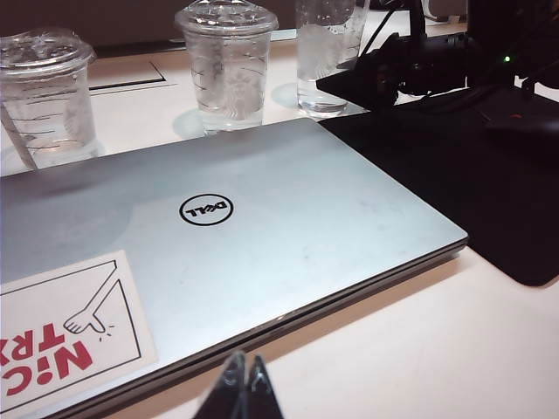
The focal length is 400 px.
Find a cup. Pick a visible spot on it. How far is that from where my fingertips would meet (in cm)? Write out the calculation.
Where the fingertips would meet: at (248, 369), depth ≈ 9.5 cm
Cup: at (225, 32), depth ≈ 34.9 cm
Ahead = object depth - fingertip depth = 34.9 - 9.5 = 25.4 cm
Right of the fingertips ≈ -4.4 cm
Down from the fingertips ≈ -19.4 cm
Total distance = √(ahead² + right² + down²) = √(25.4² + (-4.4)² + (-19.4)²) = 32.3 cm
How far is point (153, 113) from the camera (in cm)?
48.7
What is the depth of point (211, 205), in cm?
31.2
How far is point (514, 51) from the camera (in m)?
0.387
